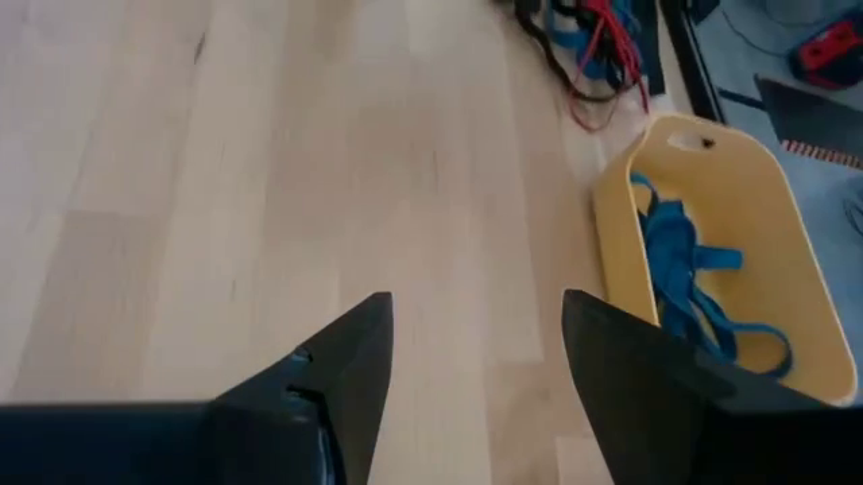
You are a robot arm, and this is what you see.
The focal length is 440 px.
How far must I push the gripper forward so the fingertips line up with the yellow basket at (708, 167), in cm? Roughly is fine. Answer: 27 centimetres
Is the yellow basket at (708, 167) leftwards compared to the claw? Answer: nope
